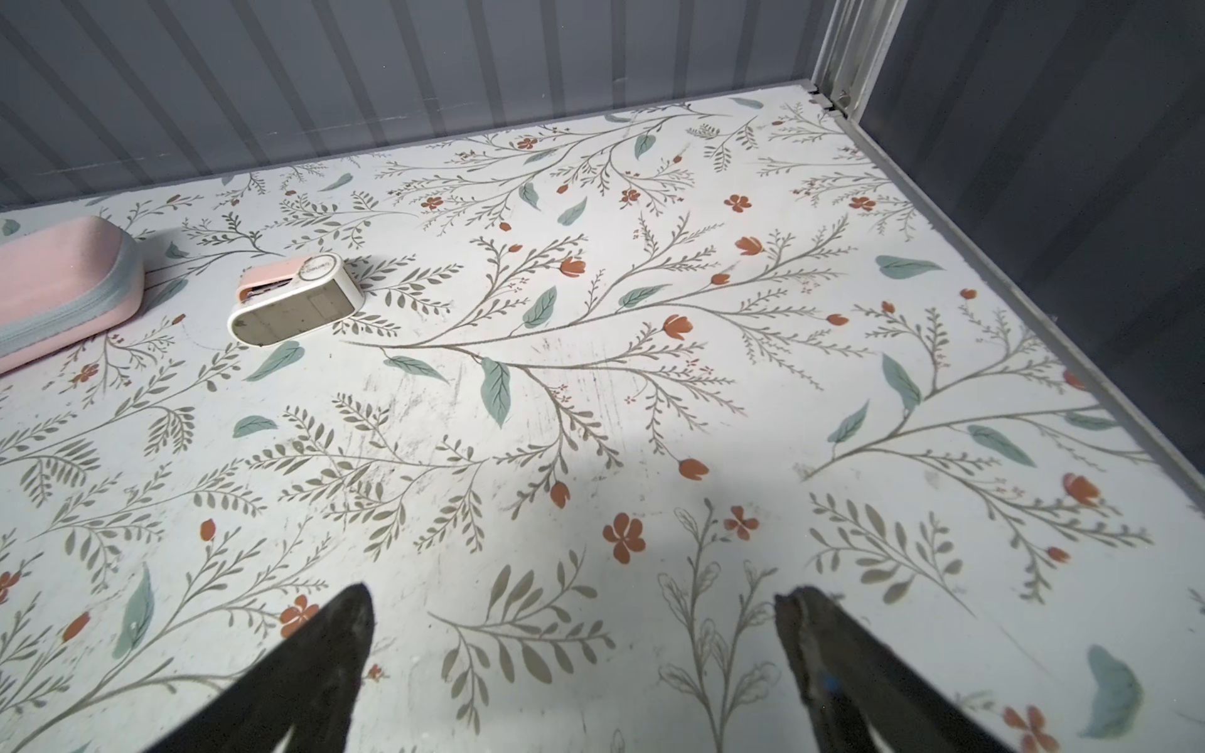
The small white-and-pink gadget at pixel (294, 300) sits 22.8 centimeters from the camera.
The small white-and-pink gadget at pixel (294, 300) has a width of 4.0 centimeters.
